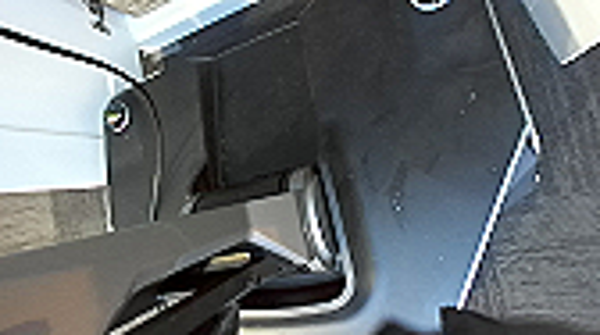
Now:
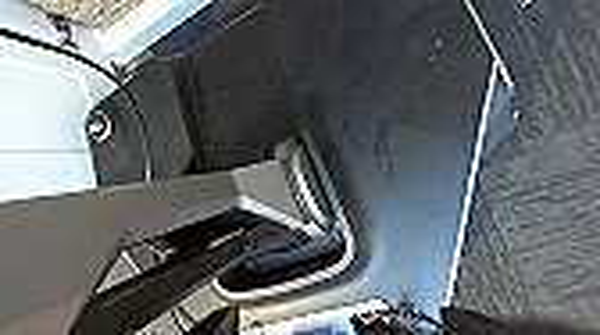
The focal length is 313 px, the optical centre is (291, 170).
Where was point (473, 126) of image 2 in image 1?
[494, 187]
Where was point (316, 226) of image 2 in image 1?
[319, 262]
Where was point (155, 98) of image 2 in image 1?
[177, 98]
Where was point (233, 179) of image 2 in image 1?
[247, 212]
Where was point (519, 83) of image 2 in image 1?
[545, 140]
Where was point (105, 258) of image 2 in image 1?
[114, 308]
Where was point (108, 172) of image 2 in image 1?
[120, 164]
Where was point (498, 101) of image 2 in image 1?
[523, 165]
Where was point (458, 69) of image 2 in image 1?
[488, 127]
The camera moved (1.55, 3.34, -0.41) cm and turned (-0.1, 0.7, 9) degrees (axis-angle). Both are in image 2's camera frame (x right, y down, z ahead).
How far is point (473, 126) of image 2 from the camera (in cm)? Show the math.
Match in image 1: (494, 187)
Lens distortion: small
Without the rotation = (494, 187) rotated by (0.1, -0.7, -9) degrees = (489, 155)
Disparity in y = 155 − 126 = 29 px
Pixels from centre = 155 − 170 = -15 px
Depth = (focal length × move down − pixels from centre × move ahead) / disparity = (313 × 3.34 − (-15) × (-0.41)) / 29 = (1045.42 − 6.15) / 29 = 1039.27 / 29 = 35.8 cm
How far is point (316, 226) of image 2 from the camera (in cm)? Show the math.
Match in image 1: (319, 262)
Lens distortion: small
Without the rotation = (319, 262) rotated by (0.1, -0.7, -9) degrees = (329, 256)
Disparity in y = 256 − 226 = 30 px
Pixels from centre = 256 − 170 = 86 px
Depth = (focal length × move down − pixels from centre × move ahead) / disparity = (313 × 3.34 − 86 × (-0.41)) / 30 = (1045.42 − (-35.26)) / 30 = 1080.68 / 30 = 36.0 cm
